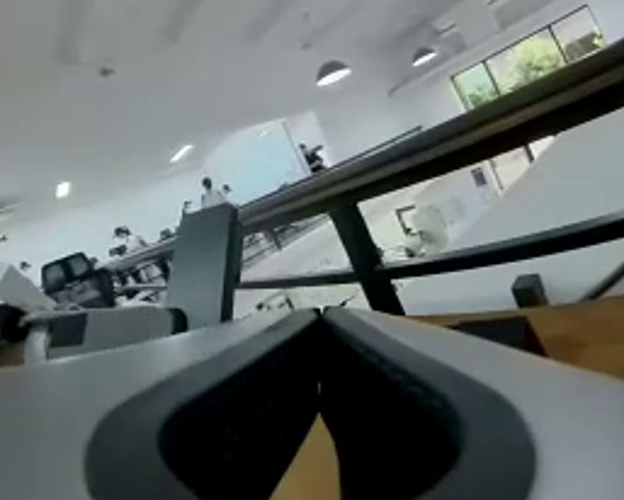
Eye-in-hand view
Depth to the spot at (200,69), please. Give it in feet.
About 15.3 feet.
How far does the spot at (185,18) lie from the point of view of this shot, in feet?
Approximately 12.9 feet.
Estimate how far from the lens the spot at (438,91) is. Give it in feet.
The spot at (438,91) sits about 19.1 feet away.
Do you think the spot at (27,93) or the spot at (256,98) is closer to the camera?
Looks like the spot at (27,93).
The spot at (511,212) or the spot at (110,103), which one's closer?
The spot at (511,212) is nearer the lens.
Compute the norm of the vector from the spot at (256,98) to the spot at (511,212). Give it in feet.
14.0 feet or so.
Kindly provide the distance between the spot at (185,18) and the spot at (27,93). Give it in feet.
About 7.7 feet, straight-line.
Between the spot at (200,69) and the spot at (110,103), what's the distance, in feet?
Straight line: 4.5 feet.
